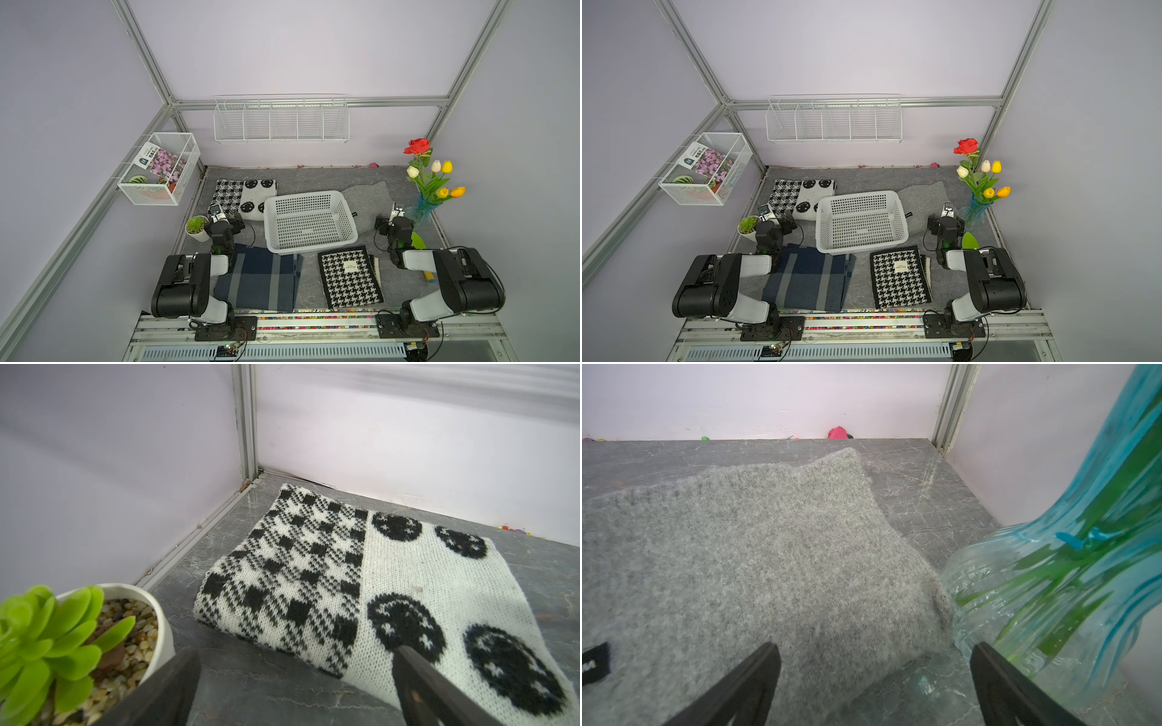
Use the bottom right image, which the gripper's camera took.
<question>Needed: the hand-frame displacement taking the fingertips to the grey scarf at pixel (769,557). I need it in meters.</question>
<answer>0.081 to the left, 0.011 up, 0.068 forward</answer>
